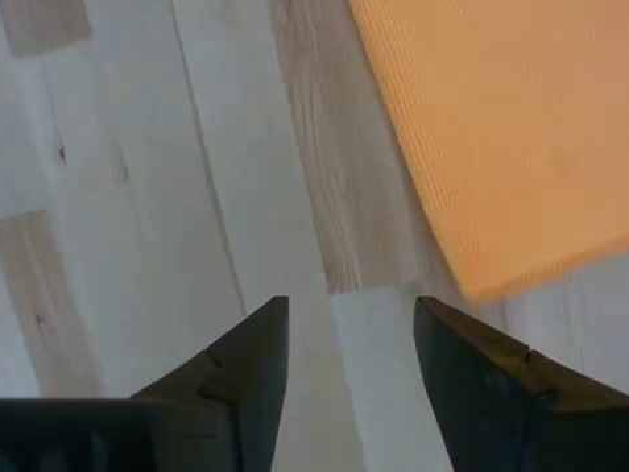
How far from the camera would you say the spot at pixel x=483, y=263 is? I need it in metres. Its depth is about 0.194 m.
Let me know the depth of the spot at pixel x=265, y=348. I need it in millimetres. Maybe 77 mm.
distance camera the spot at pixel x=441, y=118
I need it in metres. Roughly 0.188 m from the viewpoint.
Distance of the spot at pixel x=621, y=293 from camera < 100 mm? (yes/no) no
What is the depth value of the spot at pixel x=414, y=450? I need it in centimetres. It's 21.3 cm away.
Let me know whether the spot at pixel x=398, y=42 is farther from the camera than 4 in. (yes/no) yes
